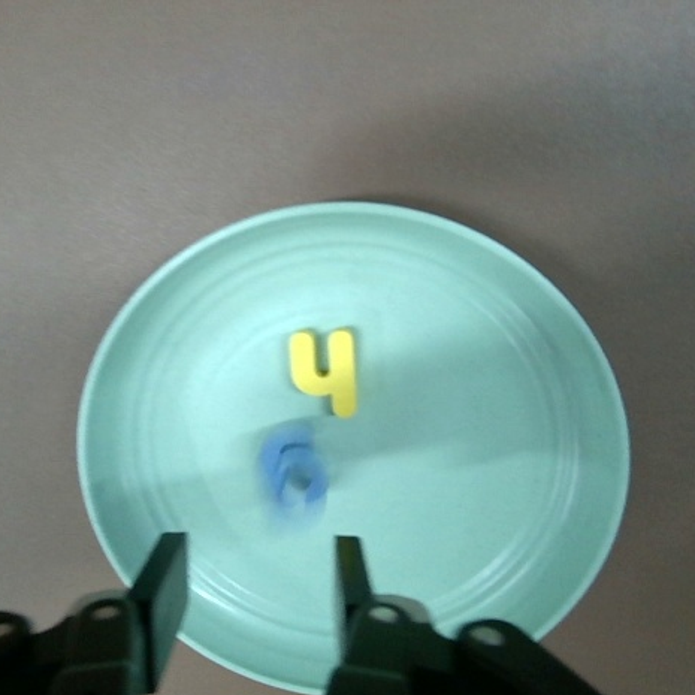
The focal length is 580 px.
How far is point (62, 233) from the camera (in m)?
0.223
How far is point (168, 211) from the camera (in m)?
0.216
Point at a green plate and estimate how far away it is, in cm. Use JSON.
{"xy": [479, 462], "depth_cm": 22.8}
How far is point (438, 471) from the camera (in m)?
0.231
